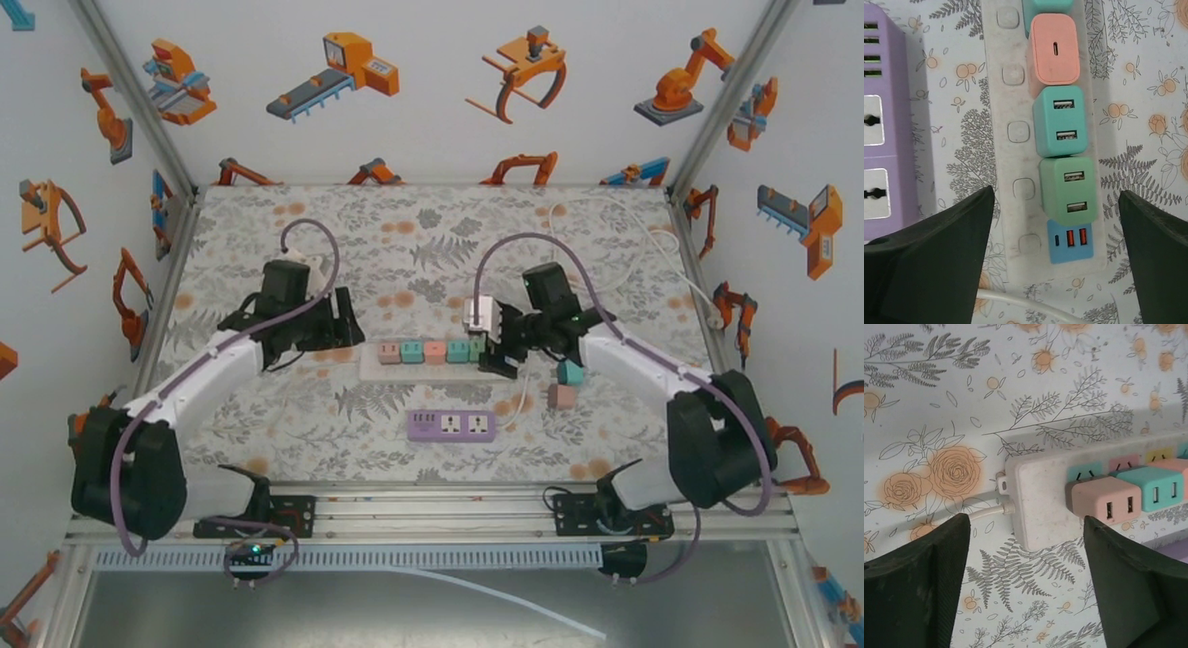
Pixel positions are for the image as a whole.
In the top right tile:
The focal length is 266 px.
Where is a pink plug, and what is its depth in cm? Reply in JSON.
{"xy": [1056, 48], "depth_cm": 15.8}
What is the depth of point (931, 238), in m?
0.079
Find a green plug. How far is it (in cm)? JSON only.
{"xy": [1069, 189], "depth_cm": 15.4}
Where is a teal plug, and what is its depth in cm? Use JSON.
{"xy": [1059, 121], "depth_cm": 15.3}
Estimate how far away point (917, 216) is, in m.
0.207
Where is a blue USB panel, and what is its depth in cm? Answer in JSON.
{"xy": [1070, 239], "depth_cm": 20.1}
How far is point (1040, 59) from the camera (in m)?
0.155
